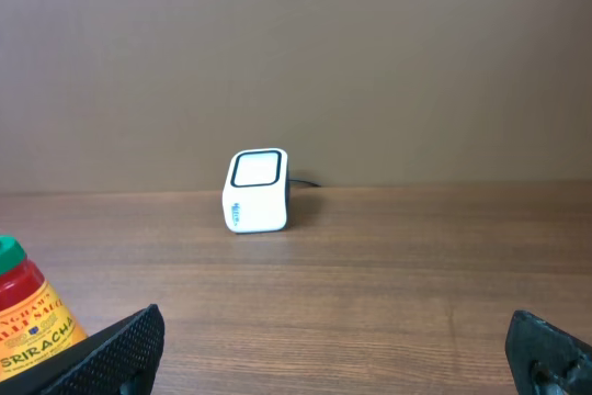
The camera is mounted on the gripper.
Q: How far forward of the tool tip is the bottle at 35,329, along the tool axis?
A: The bottle at 35,329 is 97 millimetres ahead.
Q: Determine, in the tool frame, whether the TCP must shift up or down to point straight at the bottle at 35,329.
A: Move the gripper down.
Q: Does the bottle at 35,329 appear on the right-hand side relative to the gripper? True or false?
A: false
